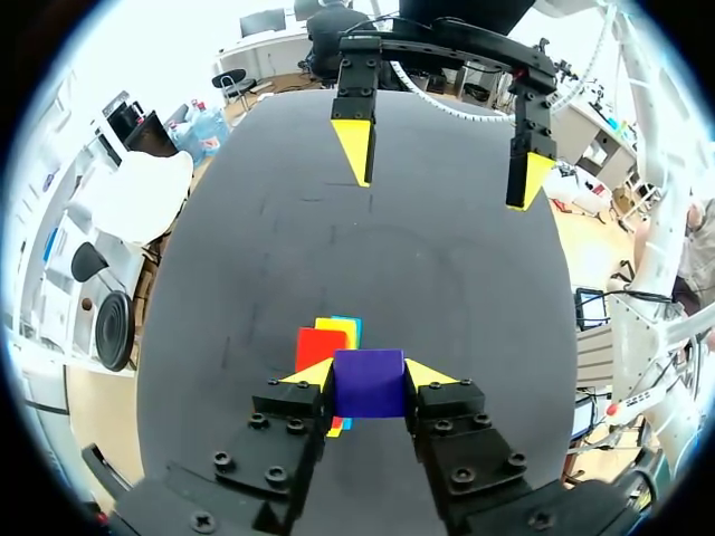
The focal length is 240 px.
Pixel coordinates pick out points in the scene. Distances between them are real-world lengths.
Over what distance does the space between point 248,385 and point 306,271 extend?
0.160 meters

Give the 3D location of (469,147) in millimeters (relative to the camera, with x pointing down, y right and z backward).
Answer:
(-249, 201, -388)

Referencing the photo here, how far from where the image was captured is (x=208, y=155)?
1444 millimetres

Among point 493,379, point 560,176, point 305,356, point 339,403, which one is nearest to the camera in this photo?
point 339,403

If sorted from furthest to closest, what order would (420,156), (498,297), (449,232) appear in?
(420,156) → (449,232) → (498,297)

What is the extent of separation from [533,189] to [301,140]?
41.3 cm

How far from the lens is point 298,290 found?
0.275 metres

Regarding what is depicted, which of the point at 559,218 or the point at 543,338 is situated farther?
the point at 559,218

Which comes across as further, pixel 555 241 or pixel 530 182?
pixel 555 241

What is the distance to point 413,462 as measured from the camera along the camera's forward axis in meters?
0.199

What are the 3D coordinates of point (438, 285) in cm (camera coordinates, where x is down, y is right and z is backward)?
(1.5, 8.6, -28.1)

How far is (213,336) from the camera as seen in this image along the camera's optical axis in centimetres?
24.8

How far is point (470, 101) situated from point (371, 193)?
7.817 ft

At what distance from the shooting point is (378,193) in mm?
332

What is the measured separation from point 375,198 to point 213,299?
0.270 meters

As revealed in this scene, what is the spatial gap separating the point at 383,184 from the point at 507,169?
26.3cm

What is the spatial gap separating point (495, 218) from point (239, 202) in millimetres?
407

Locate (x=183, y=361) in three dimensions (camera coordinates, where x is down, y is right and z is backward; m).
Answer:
(0.120, -0.253, -0.231)

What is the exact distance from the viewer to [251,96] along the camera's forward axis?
1879 mm

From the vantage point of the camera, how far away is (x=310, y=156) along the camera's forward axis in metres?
0.364

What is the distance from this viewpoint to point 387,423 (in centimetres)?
21.9

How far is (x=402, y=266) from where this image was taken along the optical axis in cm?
29.0

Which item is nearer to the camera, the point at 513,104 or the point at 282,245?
the point at 282,245
